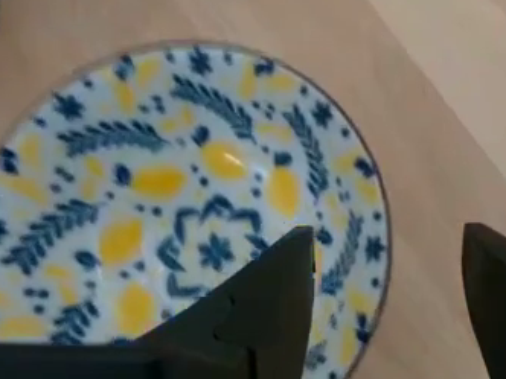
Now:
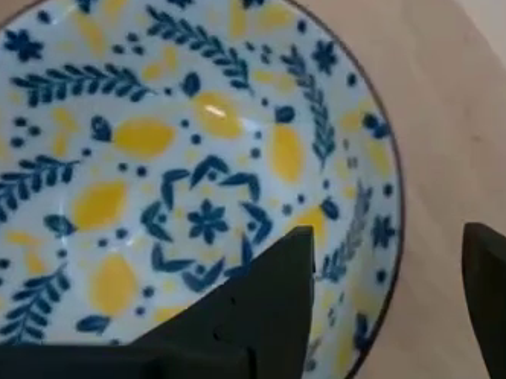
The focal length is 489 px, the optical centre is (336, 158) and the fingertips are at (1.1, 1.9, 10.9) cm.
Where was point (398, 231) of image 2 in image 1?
[387, 247]
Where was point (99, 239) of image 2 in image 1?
[122, 271]
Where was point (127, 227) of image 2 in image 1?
[145, 259]
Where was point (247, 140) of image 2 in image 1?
[249, 181]
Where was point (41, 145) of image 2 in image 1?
[74, 190]
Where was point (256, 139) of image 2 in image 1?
[257, 180]
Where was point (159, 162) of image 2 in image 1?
[171, 202]
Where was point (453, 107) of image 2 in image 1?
[419, 150]
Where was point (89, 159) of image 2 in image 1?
[112, 201]
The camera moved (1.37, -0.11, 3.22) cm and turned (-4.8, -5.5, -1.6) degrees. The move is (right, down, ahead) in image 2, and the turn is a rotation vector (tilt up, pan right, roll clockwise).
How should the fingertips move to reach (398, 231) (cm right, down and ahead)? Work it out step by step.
Match in image 1: (387, 247)
Lens distortion: small
With the camera's turn undone = (387, 247) rotated by (4.8, 5.5, 1.6) degrees = (432, 208)
Shift in x = 432 - 398 = 34 px
Pixels from centre = 432 - 336 = 96 px
Depth = (focal length * move right - pixels from centre * move ahead) / shift = (489 * 1.37 - 96 * 3.22) / 34 = (669.93 - 309.12) / 34 = 360.81 / 34 = 10.6 cm
Right of the camera = (x - centre x) * depth / focal length = (398 - 336) * 10.6 / 489 = 1.3 cm
Down from the camera = (y - centre y) * depth / focal length = (231 - 158) * 10.6 / 489 = 1.6 cm
Offset = (right, down, depth) - fingertips = (1.3, 1.6, 10.6) - (1.1, 1.9, 10.9) = (0.2, -0.3, -0.3) cm
Between the fingers? yes
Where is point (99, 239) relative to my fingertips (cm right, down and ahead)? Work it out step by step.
Match in image 1: (122, 271)
Lens distortion: small
With the camera's turn undone = (122, 271) rotated by (4.8, 5.5, 1.6) degrees = (176, 220)
Shift in x = 176 - 99 = 77 px
Pixels from centre = 176 - 336 = -160 px
Depth = (focal length * move right - pixels from centre * move ahead) / shift = (489 * 1.37 - (-160) * 3.22) / 77 = (669.93 - (-515.2)) / 77 = 1185.13 / 77 = 15.4 cm
Right of the camera = (x - centre x) * depth / focal length = (99 - 336) * 15.4 / 489 = -7.5 cm
Down from the camera = (y - centre y) * depth / focal length = (239 - 158) * 15.4 / 489 = 2.6 cm
Offset = (right, down, depth) - fingertips = (-7.5, 2.6, 15.4) - (1.1, 1.9, 10.9) = (-8.6, 0.7, 4.5) cm
Between the fingers? no
